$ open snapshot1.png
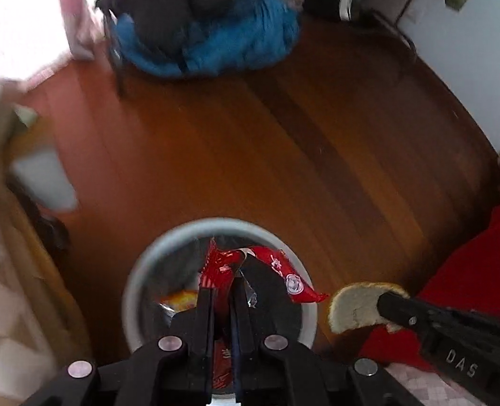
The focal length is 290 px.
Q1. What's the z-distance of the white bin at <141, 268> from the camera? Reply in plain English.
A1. That's 13.9 in.

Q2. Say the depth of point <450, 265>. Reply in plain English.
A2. Estimated at 24.7 in.

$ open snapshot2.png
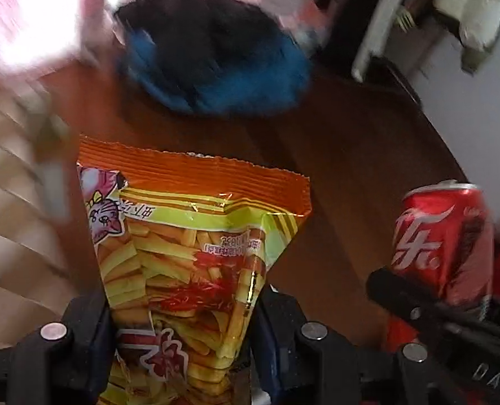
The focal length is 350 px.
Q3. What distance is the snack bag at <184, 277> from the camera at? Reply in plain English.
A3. Somewhere near 3.4 in.

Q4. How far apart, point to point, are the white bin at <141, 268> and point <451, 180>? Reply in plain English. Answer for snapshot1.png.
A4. Straight line: 46.8 in.

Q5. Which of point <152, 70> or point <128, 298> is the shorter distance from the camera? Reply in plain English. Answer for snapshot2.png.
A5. Point <128, 298> is in front.

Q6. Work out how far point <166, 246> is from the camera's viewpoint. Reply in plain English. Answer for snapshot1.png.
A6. I'd say 14.7 in.

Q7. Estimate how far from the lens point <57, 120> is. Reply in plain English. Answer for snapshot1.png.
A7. The depth is 28.1 in.

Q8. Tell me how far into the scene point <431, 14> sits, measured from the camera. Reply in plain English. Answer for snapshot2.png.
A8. Roughly 39.7 in.

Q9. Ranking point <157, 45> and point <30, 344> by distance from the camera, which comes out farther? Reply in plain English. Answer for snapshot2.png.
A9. Point <157, 45> is the more distant one.

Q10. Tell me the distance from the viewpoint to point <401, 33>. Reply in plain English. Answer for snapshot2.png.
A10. Point <401, 33> sits about 61.2 in away.

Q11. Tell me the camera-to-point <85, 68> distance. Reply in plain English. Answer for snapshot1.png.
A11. 32.3 in from the camera.

